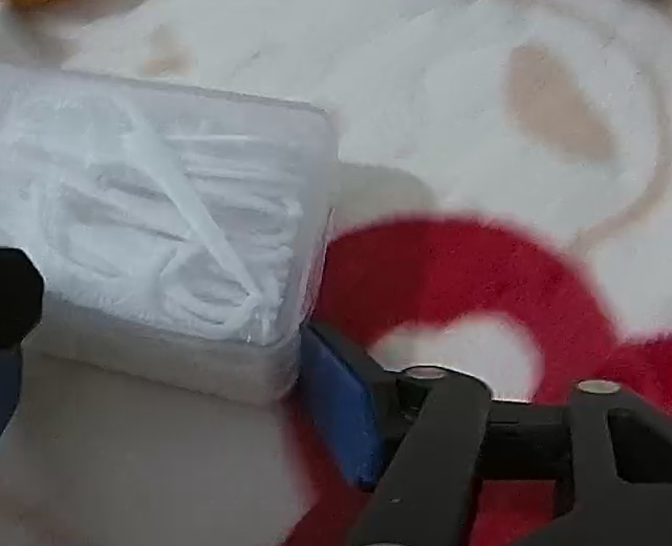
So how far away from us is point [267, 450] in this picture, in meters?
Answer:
I'd estimate 0.158 meters.
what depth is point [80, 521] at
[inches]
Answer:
5.8 inches from the camera.
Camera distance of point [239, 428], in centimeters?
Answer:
Close to 15.9 centimeters.
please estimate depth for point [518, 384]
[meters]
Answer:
0.167 meters from the camera.
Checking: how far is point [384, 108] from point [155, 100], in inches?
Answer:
Just about 2.9 inches.
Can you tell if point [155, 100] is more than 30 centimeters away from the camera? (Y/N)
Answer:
N.
